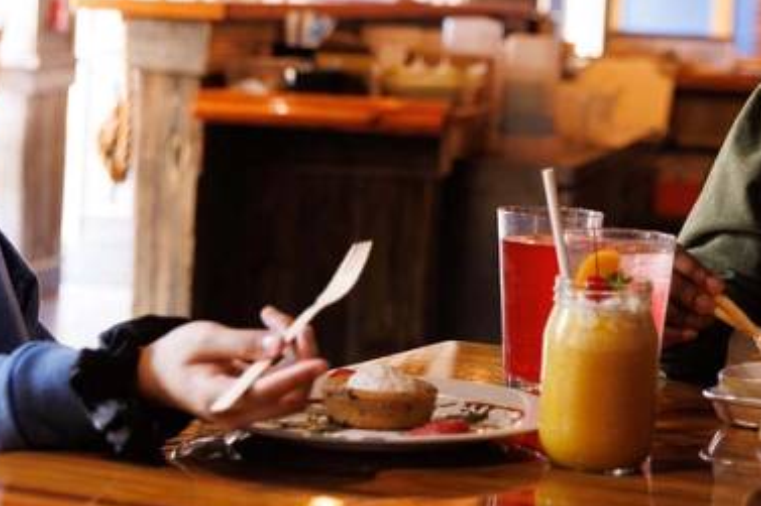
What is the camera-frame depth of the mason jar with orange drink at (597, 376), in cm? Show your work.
Edge pixels: (606, 290), (592, 473)
True size across the view: about 15.2 cm
Size in pixels = sqrt((606 - 592)^2 + (473 - 290)^2) = 184 px
Focal length: about 2000 px
Distance from the camera = focal length * true size / size in pixels = 2000 * 15.2 / 184 = 165.2 cm
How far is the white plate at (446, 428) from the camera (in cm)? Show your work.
Edge pixels: (251, 430), (536, 404)
True size across the view: about 24.5 cm
Size in pixels = sqrt((536 - 251)^2 + (430 - 404)^2) = 286 px
Distance from the camera = focal length * true size / size in pixels = 2000 * 24.5 / 286 = 171.3 cm
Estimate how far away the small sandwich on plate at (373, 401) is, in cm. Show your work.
Edge pixels: (322, 393), (436, 402)
True size across the view: about 9.6 cm
Size in pixels = sqrt((436 - 322)^2 + (402 - 393)^2) = 114 px
Distance from the camera = focal length * true size / size in pixels = 2000 * 9.6 / 114 = 168.4 cm
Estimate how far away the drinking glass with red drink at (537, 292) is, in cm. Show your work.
Edge pixels: (530, 206), (530, 392)
True size across the view: about 17.6 cm
Size in pixels = 392 - 206 = 186 px
Distance from the camera = focal length * true size / size in pixels = 2000 * 17.6 / 186 = 189.2 cm
